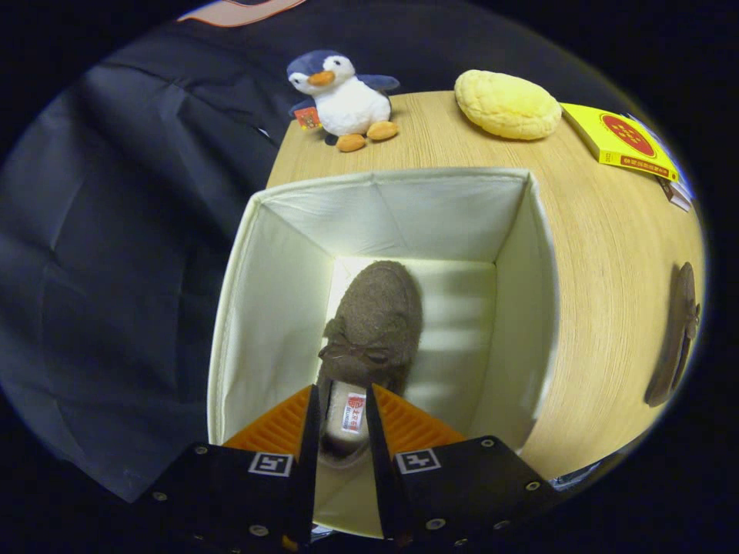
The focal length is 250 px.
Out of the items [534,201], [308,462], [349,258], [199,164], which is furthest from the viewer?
[199,164]

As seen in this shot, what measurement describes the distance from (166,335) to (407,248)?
2.101ft

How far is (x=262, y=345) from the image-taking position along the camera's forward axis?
0.604 feet

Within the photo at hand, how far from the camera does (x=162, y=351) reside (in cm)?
45.9

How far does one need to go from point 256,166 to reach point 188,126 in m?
0.289

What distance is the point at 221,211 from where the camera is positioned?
683 mm

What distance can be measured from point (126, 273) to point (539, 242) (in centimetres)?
73.3

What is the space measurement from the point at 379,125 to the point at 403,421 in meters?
0.430

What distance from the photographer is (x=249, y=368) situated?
0.549ft

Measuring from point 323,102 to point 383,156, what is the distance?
14.3 centimetres

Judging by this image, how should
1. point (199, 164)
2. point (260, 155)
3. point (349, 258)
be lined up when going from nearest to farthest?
point (349, 258), point (199, 164), point (260, 155)

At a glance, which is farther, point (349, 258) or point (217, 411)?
point (349, 258)

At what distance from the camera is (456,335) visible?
25.1 cm

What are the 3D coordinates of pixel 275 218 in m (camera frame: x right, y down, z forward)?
(-0.076, -0.056, 0.192)

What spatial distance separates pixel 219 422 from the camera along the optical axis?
5.12 inches

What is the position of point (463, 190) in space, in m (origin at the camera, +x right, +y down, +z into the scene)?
(0.058, -0.060, 0.139)

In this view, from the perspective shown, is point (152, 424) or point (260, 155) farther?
point (260, 155)

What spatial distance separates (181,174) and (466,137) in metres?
0.751

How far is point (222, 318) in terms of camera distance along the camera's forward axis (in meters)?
0.150

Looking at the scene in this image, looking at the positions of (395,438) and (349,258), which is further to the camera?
(349,258)

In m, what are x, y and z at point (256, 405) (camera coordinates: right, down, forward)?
(-0.090, 0.122, 0.169)

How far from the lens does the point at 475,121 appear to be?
29.0 cm

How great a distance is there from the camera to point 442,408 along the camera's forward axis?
0.237 m
